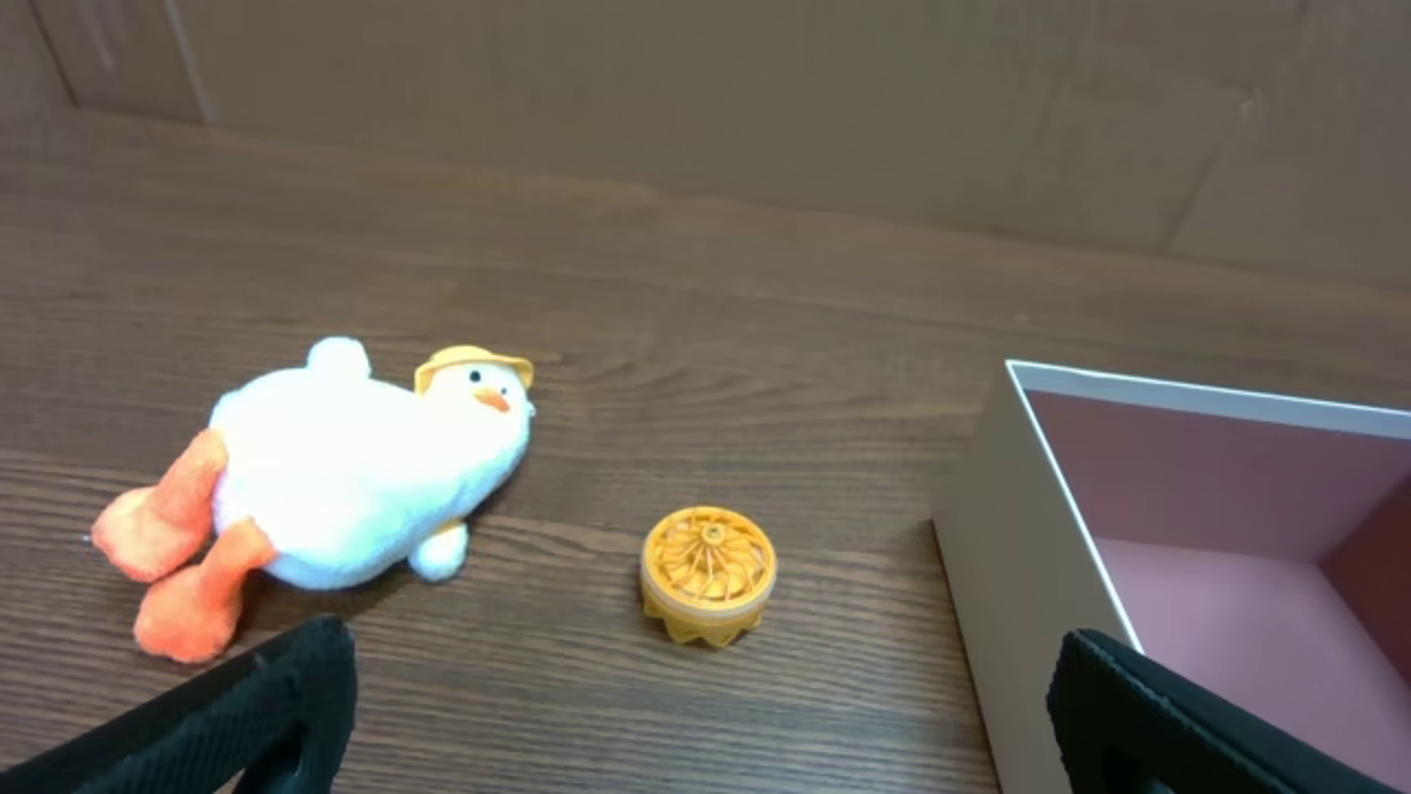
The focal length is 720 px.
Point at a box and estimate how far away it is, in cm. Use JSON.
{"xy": [1173, 514], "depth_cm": 32.0}
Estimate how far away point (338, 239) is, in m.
0.471
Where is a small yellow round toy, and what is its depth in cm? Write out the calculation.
Position in the image: (708, 552)
Opposite edges: (709, 508), (709, 642)
Size in pixels = 642 - 508 = 134 px
Real size: about 5.4 cm
Distance = focal length * real size / size in pixels = 720 * 5.4 / 134 = 29.0 cm
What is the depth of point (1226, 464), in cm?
29.7
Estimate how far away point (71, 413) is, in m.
0.322
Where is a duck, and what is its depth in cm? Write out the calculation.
Position in the image: (336, 473)
Opposite edges: (284, 369), (356, 582)
Size in pixels = sqrt((356 - 284)^2 + (582 - 369)^2) = 225 px
Real size: about 7.9 cm
Distance = focal length * real size / size in pixels = 720 * 7.9 / 225 = 25.3 cm
